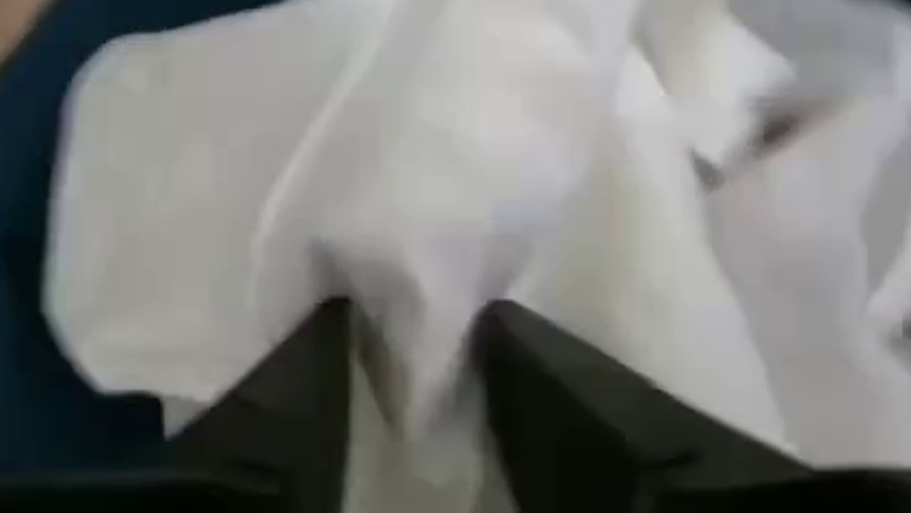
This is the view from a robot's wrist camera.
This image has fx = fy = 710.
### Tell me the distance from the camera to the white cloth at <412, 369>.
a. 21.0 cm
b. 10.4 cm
b.

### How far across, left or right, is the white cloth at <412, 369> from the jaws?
0.2 cm left

